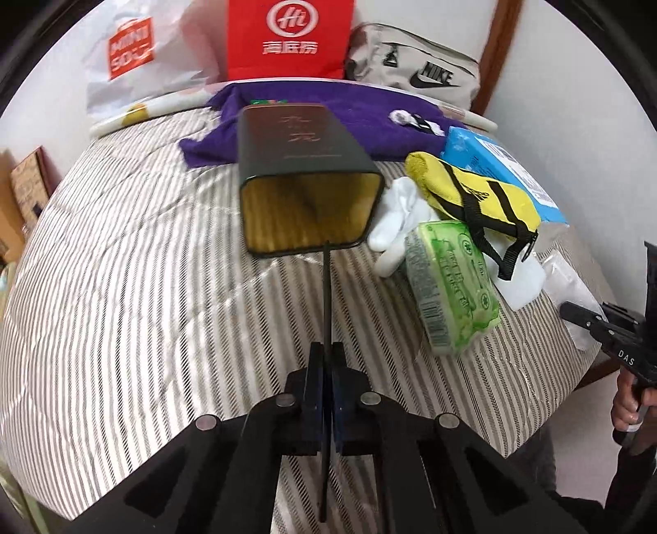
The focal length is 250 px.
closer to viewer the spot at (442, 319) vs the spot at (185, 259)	the spot at (442, 319)
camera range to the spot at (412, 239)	5.3in
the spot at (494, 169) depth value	7.5in
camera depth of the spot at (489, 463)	1.7in
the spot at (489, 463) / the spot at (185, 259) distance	7.3in
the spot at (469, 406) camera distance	4.9in
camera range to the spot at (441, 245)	4.9in
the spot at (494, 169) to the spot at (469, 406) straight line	8.5in
